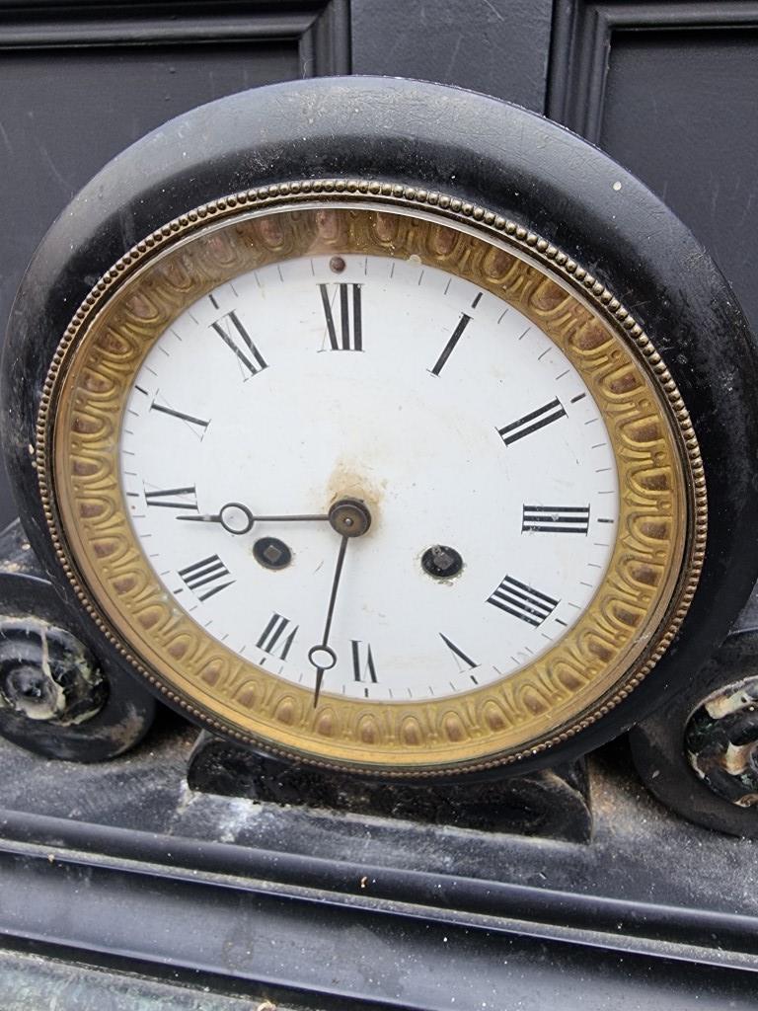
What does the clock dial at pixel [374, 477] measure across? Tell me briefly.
My estimate is 0.132 m.
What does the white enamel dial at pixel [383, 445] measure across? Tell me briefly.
My estimate is 0.099 m.
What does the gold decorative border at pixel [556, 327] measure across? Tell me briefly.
My estimate is 0.130 m.
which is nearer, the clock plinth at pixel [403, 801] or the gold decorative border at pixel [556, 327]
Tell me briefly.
That's the gold decorative border.
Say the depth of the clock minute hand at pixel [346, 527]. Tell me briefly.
About 0.249 m from the camera.
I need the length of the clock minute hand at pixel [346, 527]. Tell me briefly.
Best guess, 0.042 m.
